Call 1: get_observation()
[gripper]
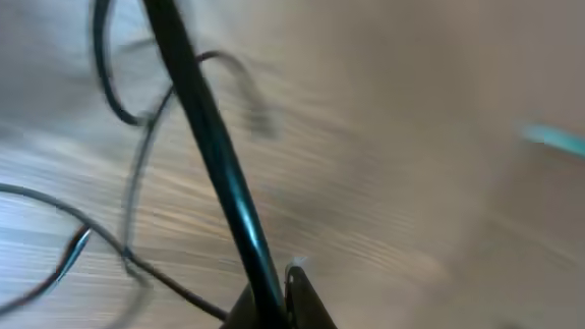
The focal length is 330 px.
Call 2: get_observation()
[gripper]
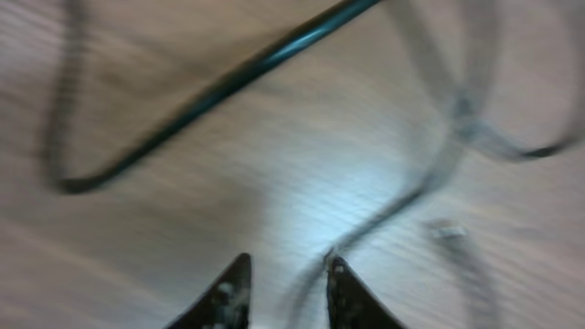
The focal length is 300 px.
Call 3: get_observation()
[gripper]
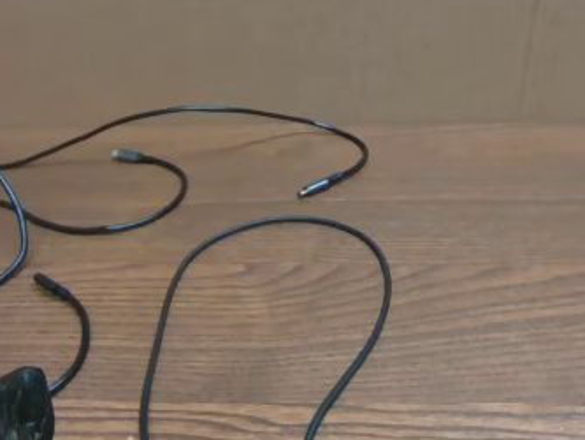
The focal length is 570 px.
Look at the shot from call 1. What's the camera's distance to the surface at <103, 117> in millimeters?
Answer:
roughly 219 mm
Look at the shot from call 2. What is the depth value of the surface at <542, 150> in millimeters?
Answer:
roughly 188 mm
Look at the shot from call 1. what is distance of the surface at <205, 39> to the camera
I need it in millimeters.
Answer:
roughly 237 mm
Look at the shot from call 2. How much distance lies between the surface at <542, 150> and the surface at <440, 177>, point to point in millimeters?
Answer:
roughly 74 mm
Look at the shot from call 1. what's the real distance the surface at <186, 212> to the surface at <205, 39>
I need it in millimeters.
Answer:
roughly 146 mm
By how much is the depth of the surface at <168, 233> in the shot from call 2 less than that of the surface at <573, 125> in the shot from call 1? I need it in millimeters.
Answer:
543 mm
